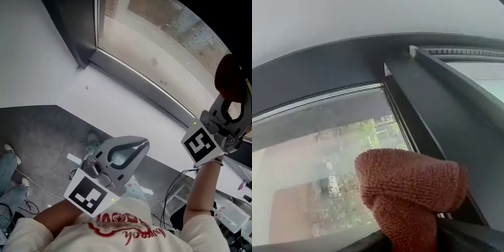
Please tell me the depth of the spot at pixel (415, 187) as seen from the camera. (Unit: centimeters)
7.3 cm.
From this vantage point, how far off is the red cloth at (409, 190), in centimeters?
7.3 cm.
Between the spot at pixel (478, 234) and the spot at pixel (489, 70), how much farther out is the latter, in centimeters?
31.3 cm.
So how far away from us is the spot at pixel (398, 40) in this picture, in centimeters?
36.6 cm.
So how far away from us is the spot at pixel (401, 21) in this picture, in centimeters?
36.3 cm.
